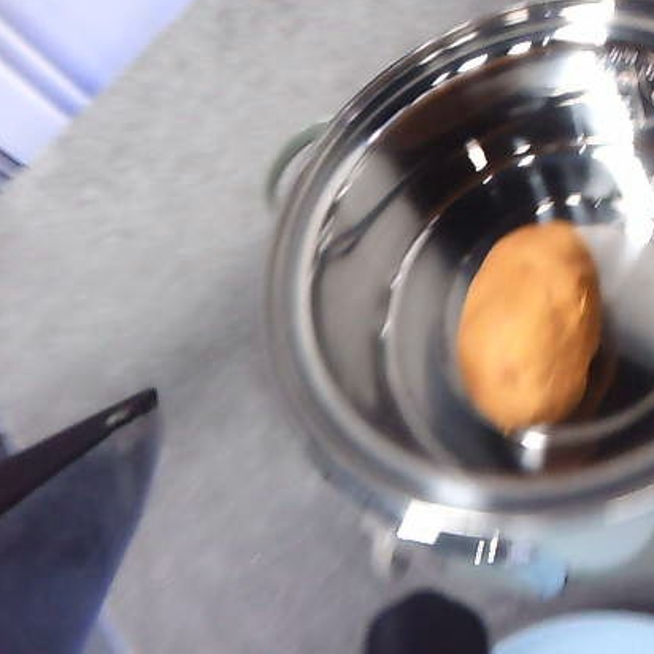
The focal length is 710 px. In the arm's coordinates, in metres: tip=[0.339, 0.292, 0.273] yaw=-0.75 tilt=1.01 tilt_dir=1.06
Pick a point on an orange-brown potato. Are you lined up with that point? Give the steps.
Orange-brown potato: at (527, 337)
Spot straight below the gripper: (571, 587)
Gap right in the image ≈ -0.002 m
Gap up in the image ≈ 0.091 m
Image right, in the arm's axes = (cos(yaw), sin(yaw)) = (cos(-0.75), sin(-0.75)) = (0.732, -0.682)
Image up, in the arm's axes = (-sin(yaw), cos(yaw)) = (0.682, 0.732)
Move = gap right * image right + gap up * image up = -0.002 * (0.732, -0.682) + 0.091 * (0.682, 0.732) = (0.061, 0.068) m
New position = tip + move = (0.339, 0.292) + (0.061, 0.068) = (0.400, 0.360) m
Distance to move = sqrt(0.061^2 + 0.068^2) = 0.091 m
Lined up (within 0.02 m)? 0.091 >= 0.02, so no
